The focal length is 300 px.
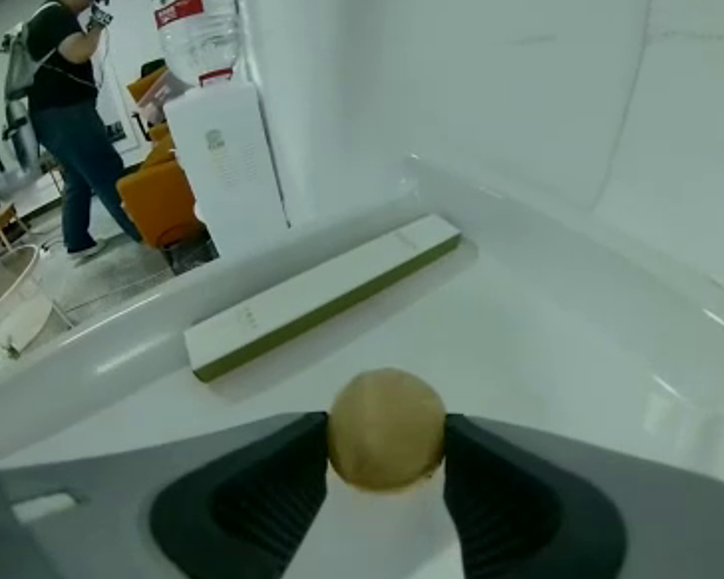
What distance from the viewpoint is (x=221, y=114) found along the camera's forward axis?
78.3 cm

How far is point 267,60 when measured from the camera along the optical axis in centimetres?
60.0

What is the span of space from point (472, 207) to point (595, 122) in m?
0.10

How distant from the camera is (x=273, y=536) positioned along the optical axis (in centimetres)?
7.9

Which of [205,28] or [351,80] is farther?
[205,28]

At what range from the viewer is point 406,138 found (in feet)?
0.95

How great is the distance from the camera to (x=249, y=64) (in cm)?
74.5

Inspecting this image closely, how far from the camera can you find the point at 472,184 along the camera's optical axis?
0.21 metres

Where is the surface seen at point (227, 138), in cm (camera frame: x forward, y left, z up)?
(83.5, 42.5, 46.4)

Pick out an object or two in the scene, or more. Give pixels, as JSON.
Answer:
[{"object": "person", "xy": [64, 100]}]

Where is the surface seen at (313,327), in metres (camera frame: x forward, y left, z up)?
(0.183, 0.030, -0.023)

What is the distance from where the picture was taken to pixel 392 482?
0.10m

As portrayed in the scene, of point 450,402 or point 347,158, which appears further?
point 347,158

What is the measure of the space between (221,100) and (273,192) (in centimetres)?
34.9

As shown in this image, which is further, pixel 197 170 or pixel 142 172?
pixel 142 172

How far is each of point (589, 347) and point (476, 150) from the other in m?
0.17

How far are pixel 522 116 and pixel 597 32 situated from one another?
0.238 feet

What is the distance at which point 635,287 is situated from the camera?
132mm
